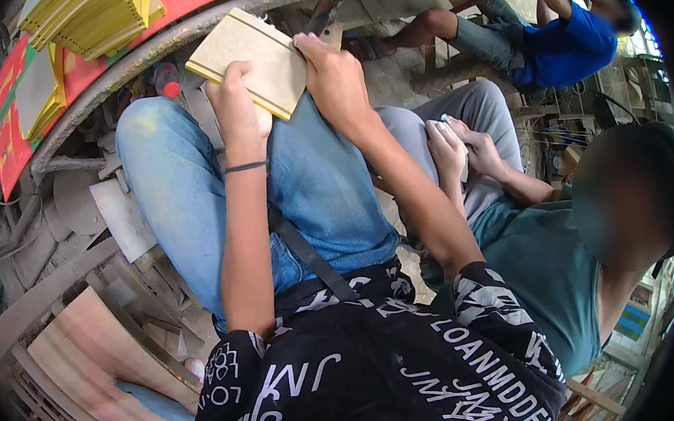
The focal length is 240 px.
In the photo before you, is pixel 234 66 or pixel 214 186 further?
pixel 214 186

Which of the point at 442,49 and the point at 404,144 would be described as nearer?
the point at 404,144

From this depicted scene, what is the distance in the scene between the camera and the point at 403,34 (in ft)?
2.215

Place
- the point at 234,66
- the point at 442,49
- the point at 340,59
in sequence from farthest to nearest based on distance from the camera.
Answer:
the point at 442,49 > the point at 340,59 > the point at 234,66

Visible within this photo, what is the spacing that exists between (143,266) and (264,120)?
1.947 feet

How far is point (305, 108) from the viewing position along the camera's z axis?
286 millimetres

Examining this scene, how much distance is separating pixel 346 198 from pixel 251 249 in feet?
0.456

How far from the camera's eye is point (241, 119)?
213 millimetres

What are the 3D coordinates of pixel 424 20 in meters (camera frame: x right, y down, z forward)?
(0.285, -0.589, 0.546)

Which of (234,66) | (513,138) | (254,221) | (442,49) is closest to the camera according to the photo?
(234,66)

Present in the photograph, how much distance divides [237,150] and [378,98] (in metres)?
0.927

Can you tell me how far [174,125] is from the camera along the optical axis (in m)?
0.233

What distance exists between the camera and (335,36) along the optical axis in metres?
0.564

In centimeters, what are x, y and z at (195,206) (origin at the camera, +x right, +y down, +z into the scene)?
(-17.0, -0.4, 25.8)

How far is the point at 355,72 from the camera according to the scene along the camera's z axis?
0.240 m

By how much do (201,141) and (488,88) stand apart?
0.685 m

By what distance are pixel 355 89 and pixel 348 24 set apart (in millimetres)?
543

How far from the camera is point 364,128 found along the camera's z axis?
254mm

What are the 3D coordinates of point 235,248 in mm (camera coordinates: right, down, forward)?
(-117, 44, 261)

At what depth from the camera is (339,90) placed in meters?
0.236

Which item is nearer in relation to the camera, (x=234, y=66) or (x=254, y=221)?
(x=234, y=66)

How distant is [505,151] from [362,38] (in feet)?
2.578

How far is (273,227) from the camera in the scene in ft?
1.217
